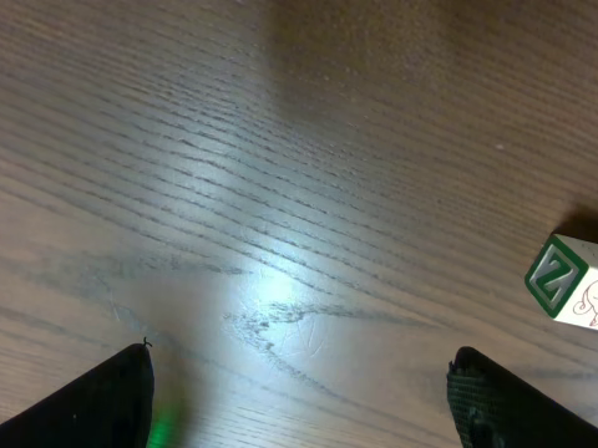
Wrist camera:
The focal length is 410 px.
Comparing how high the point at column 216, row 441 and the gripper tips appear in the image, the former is lower.
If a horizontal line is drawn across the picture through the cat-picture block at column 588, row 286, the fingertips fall below it.
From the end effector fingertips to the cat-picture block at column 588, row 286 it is 14 centimetres.
